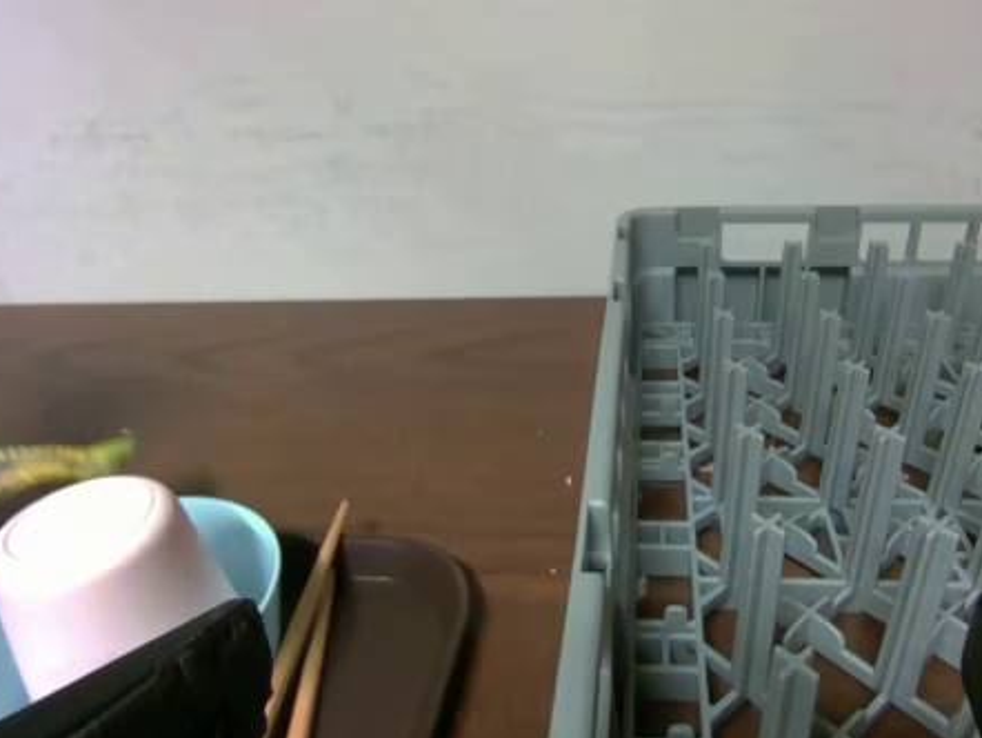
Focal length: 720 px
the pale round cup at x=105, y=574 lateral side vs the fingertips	left
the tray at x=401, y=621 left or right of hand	left
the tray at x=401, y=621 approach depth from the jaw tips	17.3 centimeters
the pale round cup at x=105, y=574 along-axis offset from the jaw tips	11.0 centimeters
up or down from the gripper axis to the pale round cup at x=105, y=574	down
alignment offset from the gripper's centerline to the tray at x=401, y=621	left: 8.8 centimeters, down: 14.8 centimeters
